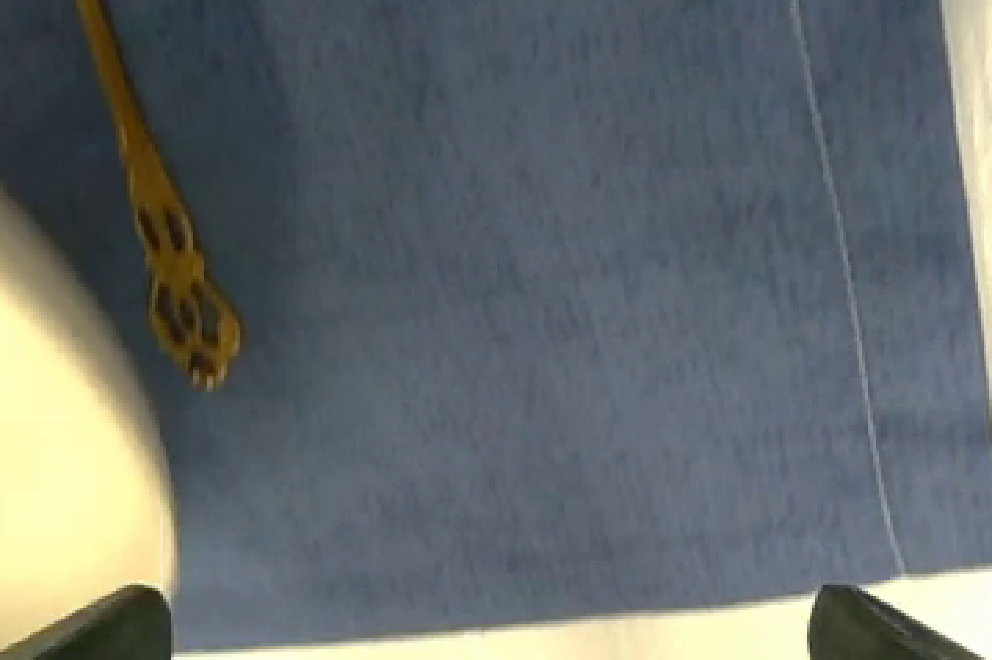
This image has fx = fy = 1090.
fingertips to the gold spoon	11.1 centimetres.
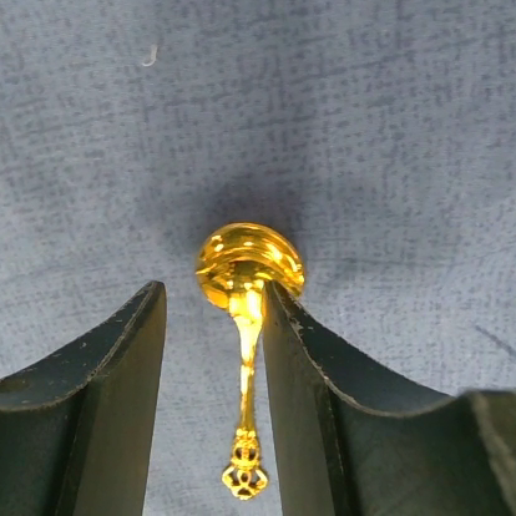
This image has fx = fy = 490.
fingertips to the gold spoon	1.4 centimetres.
